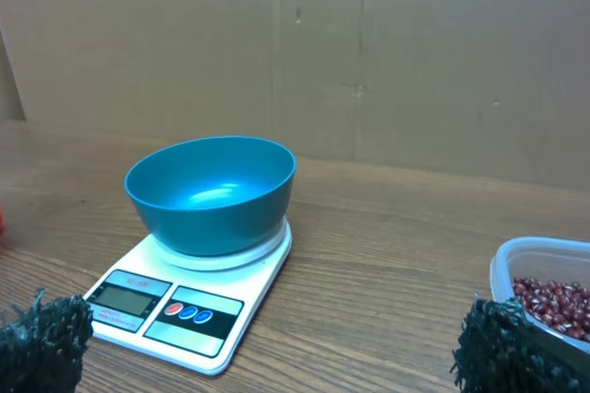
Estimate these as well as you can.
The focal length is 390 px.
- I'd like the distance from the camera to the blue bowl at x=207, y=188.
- 18.2 inches from the camera.
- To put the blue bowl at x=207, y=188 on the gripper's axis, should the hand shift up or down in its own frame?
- In the gripper frame, pointing straight at the blue bowl at x=207, y=188 requires the gripper to move down.
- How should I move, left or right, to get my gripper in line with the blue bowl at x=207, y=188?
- I'm going with left.
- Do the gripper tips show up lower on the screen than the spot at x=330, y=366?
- No.
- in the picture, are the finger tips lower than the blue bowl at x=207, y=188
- Yes.
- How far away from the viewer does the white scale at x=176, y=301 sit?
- Approximately 13.1 inches.
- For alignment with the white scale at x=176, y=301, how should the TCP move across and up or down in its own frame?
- It's 3.6 inches to the left and 6.5 inches down.
